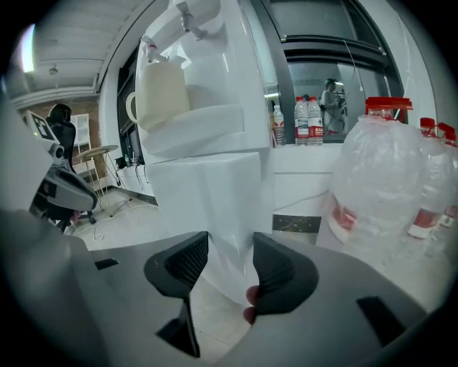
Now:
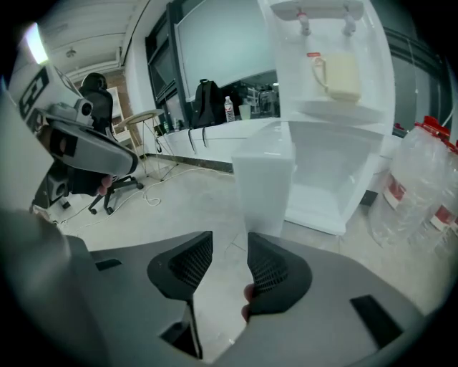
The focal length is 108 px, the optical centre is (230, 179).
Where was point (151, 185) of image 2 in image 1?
[102, 220]
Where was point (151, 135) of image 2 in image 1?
[112, 168]
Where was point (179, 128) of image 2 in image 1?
[136, 162]
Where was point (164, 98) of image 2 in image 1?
[126, 131]
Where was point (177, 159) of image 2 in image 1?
[132, 194]
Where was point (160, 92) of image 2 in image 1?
[124, 124]
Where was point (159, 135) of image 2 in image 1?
[119, 168]
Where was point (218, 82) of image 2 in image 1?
hidden
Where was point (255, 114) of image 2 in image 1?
hidden
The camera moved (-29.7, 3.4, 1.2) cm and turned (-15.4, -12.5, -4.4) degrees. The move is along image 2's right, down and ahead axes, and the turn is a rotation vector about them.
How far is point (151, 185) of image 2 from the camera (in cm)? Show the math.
Match in image 1: (102, 220)
Lens distortion: too large to triangulate
Depth by eye ≈ 94.2 cm
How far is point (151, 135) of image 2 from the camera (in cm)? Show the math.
Match in image 1: (112, 168)
Lens distortion: too large to triangulate
Depth by eye ≈ 169.8 cm
